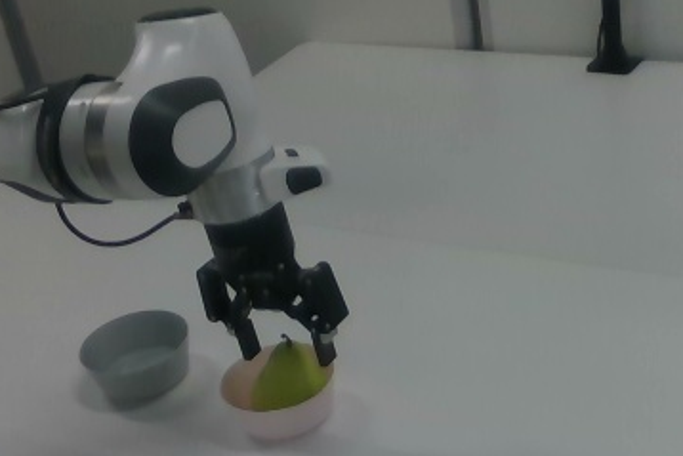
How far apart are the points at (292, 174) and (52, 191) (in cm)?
20.3
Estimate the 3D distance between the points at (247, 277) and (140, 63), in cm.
23.9
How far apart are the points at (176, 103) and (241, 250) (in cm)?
17.3
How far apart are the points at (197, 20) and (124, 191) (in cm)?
15.4
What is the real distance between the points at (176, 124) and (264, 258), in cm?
17.9
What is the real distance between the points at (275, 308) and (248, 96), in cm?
20.7
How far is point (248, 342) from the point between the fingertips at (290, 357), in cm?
4.7
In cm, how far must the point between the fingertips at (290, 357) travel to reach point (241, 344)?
5.2
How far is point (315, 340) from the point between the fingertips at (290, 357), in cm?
5.7
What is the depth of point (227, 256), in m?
1.047
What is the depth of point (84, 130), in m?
0.911
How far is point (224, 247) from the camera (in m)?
1.042
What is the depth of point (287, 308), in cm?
107.8
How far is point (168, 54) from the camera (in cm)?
93.4
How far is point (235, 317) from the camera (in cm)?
112.4
